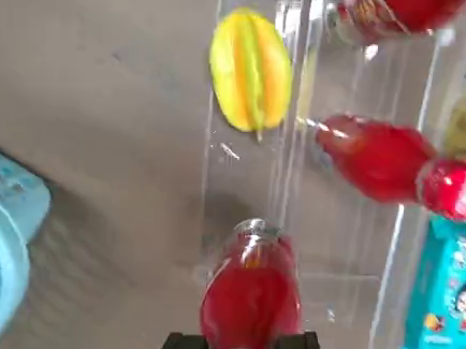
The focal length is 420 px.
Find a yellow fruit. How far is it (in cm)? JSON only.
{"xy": [248, 54], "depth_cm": 34.4}
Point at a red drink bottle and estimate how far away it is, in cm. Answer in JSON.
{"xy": [389, 161], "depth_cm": 23.9}
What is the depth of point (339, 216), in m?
0.47
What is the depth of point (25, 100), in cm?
38.5
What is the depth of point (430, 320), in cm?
30.3
